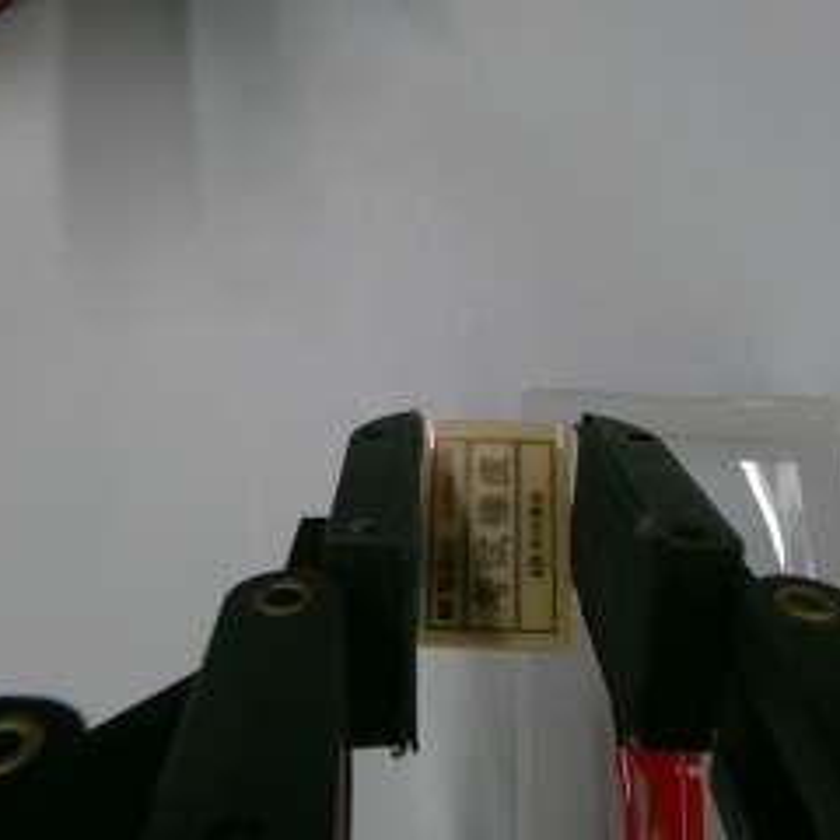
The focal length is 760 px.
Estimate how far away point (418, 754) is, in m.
0.159
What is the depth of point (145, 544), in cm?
17.8
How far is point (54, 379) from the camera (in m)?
0.195
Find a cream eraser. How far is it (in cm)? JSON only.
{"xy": [491, 533], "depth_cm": 9.6}
